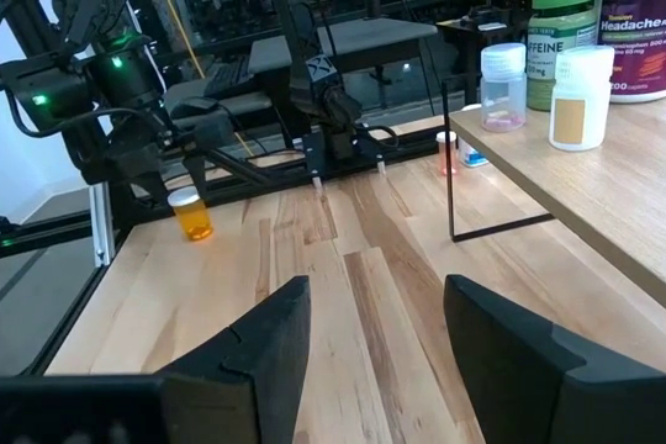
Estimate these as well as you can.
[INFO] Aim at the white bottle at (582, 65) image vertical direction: Up
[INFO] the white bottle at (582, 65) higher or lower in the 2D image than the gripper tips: Higher
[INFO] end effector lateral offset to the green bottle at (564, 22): Right: 15cm
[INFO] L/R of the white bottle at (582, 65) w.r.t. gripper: Right
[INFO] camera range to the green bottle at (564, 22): 29cm
